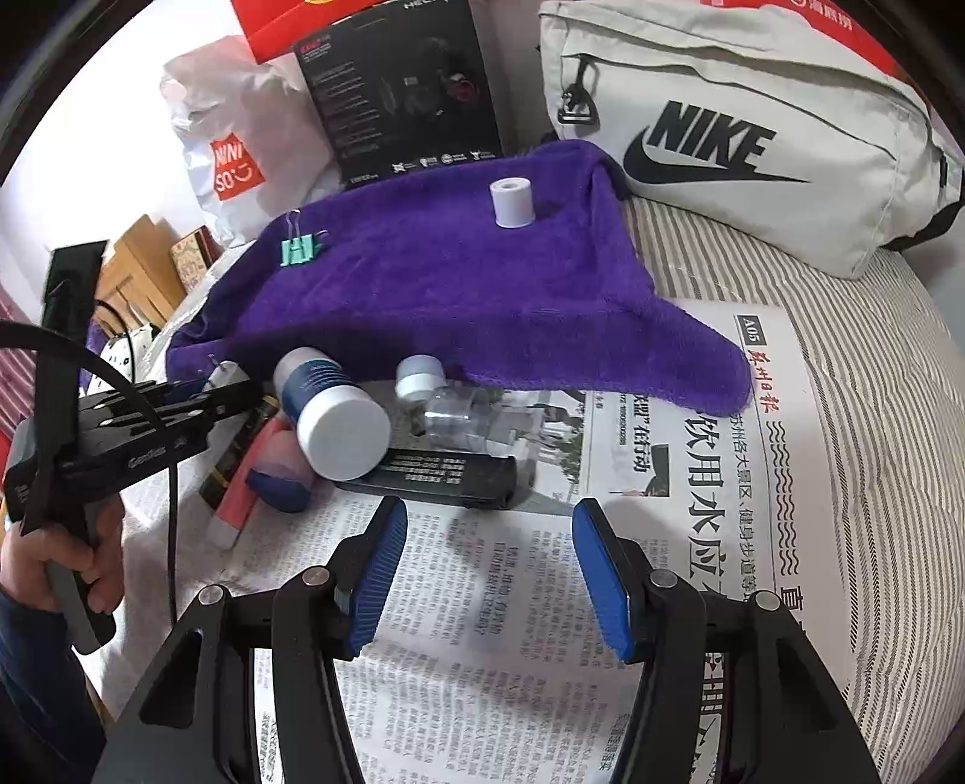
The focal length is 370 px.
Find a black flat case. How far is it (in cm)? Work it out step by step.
Pixel: (433, 477)
Edge pixels: (425, 501), (430, 450)
Span in the image = sqrt((430 - 425)^2 + (501 - 450)^2) = 51 px
Actual span: about 2.1 cm
Distance = focal length * actual span / span in the image = 370 * 2.1 / 51 = 15.2 cm
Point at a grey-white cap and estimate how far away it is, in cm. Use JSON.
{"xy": [417, 377], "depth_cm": 15.9}
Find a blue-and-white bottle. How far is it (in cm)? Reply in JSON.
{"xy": [328, 417], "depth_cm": 12.6}
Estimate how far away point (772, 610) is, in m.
0.055
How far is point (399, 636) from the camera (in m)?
0.114
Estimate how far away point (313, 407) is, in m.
0.127
